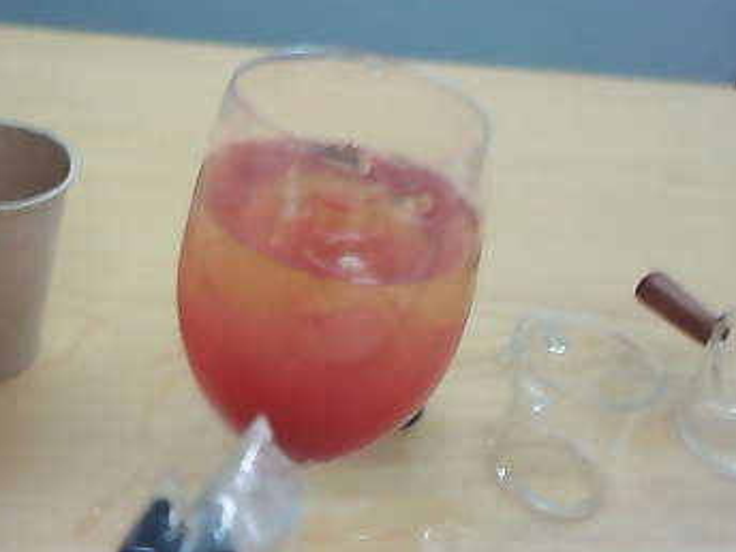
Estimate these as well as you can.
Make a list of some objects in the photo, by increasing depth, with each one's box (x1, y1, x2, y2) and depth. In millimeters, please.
1. clear glass jigger: [490, 312, 665, 520]; 476 mm
2. glass pitcher wooden handle: [635, 270, 719, 344]; 489 mm

